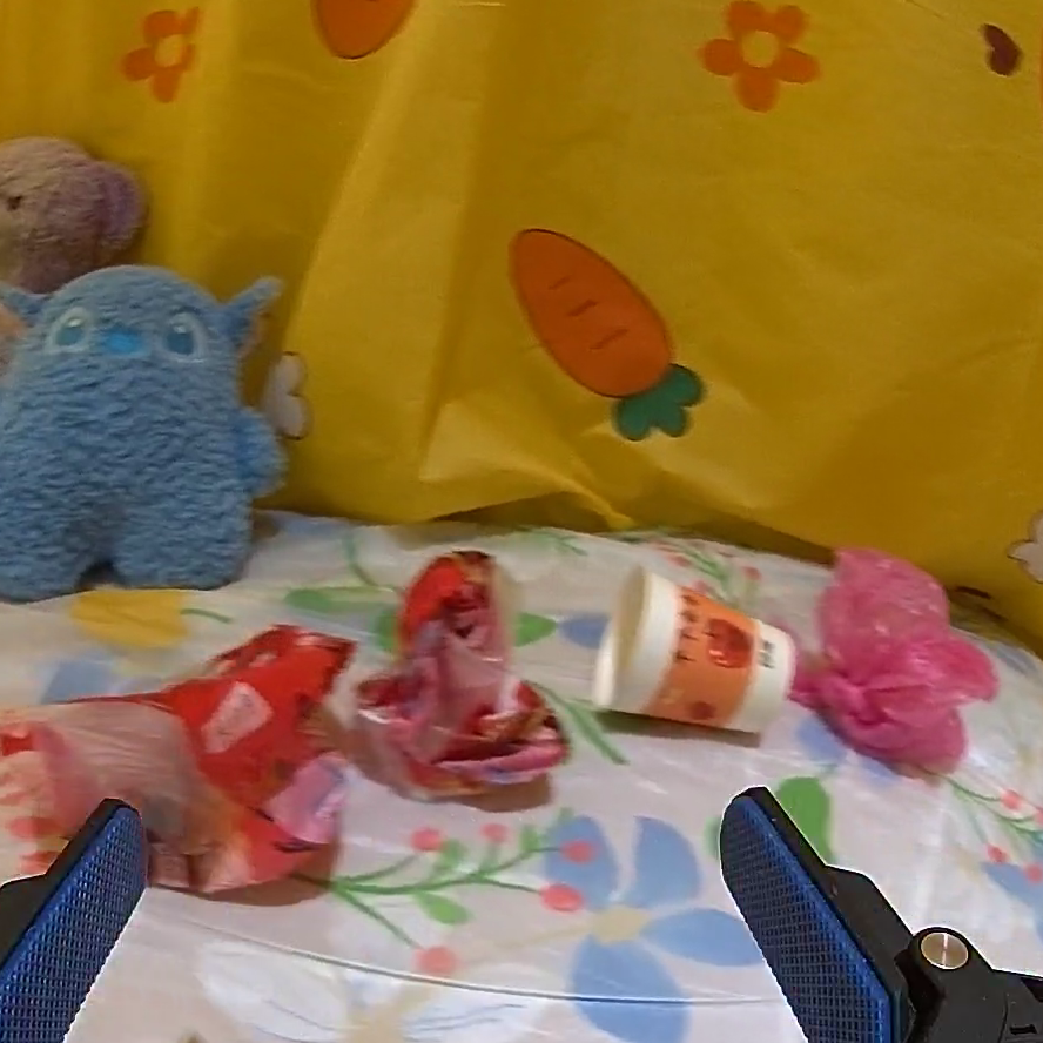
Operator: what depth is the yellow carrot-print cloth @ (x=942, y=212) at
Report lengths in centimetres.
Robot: 29 cm
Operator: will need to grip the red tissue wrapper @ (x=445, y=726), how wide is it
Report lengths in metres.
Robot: 0.06 m
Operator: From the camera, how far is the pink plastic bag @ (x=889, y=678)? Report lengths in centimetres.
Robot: 30 cm
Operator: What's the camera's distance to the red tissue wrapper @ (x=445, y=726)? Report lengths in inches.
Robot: 10 in
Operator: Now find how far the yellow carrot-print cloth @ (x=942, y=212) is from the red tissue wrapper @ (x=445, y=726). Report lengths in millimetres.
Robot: 396 mm
